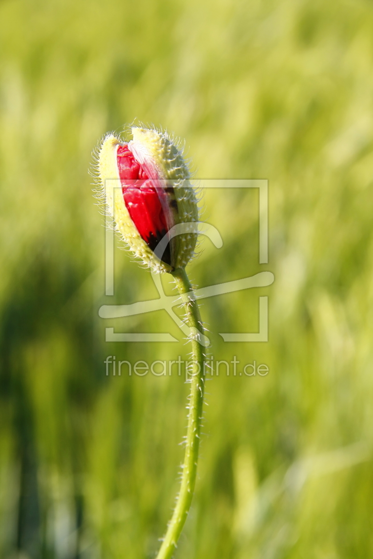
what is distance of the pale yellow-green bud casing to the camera The range from the camera to the pale yellow-green bud casing is 122mm.
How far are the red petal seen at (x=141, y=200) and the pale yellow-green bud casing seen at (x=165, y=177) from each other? The Euclidean distance from the red petal seen at (x=141, y=200) to the pale yellow-green bud casing seen at (x=165, y=177) measures 5mm.
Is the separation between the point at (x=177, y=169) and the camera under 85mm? No.
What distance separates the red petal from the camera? Along the camera's viewing axis, the red petal is 122mm out.
